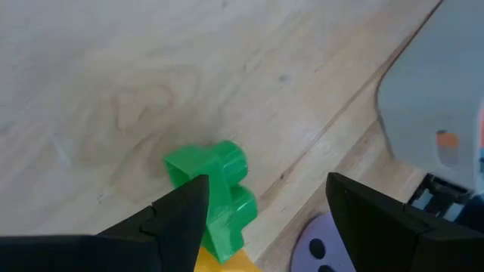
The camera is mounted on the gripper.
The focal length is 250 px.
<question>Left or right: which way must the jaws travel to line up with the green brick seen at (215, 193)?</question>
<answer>Left</answer>
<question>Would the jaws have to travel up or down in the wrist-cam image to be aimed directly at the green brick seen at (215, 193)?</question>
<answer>Down</answer>
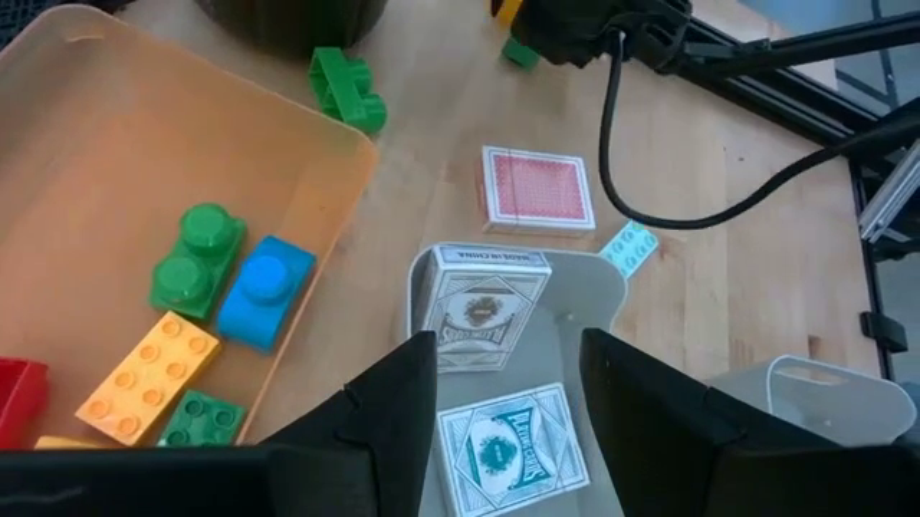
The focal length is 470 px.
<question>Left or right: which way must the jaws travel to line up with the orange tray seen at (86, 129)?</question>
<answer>Left</answer>
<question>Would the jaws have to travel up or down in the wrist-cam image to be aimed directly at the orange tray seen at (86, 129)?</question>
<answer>Up</answer>
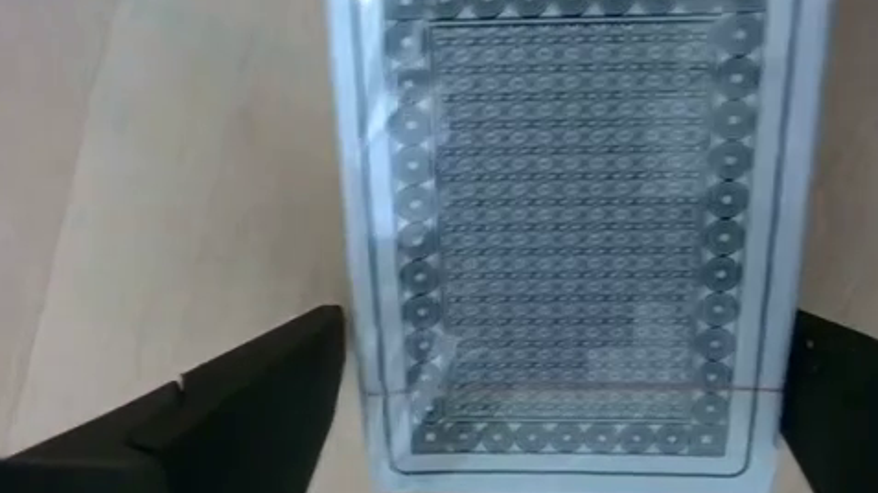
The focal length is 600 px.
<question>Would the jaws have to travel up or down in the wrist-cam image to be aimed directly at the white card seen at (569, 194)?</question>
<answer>Up</answer>
